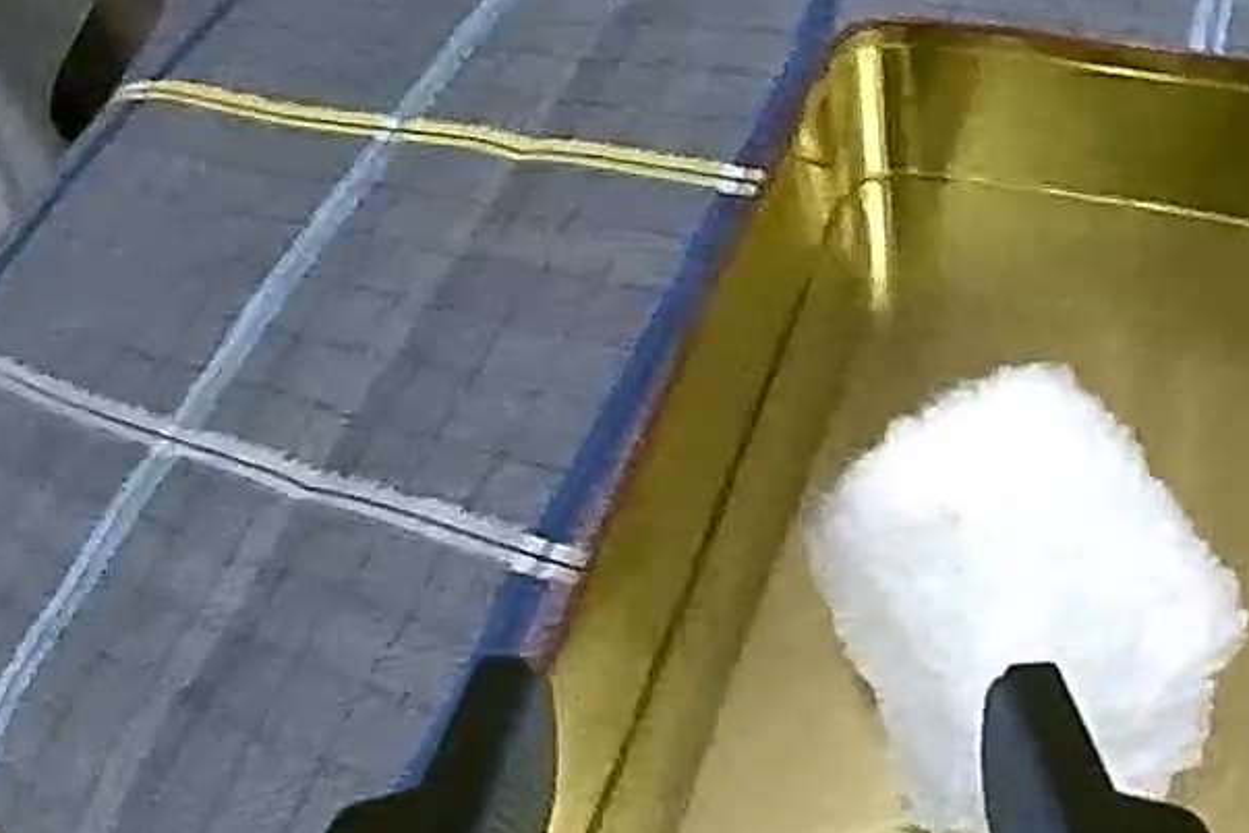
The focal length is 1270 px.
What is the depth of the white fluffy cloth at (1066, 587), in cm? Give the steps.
Physical size ≈ 5.7 cm
Opposite edges: (857, 672), (1197, 534)
Size in the image = √((1197 - 857)² + (672 - 534)²) = 367 px
Depth = focal length · physical size / size in the image = 1270 · 5.7 / 367 = 19.7 cm
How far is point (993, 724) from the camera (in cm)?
11.8
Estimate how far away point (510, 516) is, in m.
0.26
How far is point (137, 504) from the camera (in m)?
0.27
